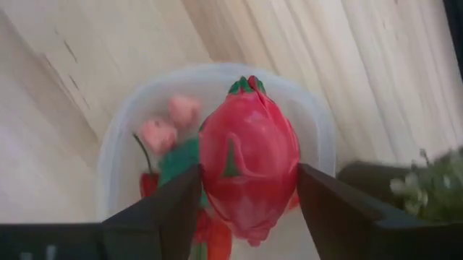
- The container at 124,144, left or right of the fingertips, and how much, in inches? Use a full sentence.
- The side-to-side move that centers the gripper on the container at 124,144 is 3.7 in left.
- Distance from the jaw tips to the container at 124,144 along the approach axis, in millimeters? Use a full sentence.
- The container at 124,144 lies ahead of the gripper tips, along the gripper axis, by 76 mm.
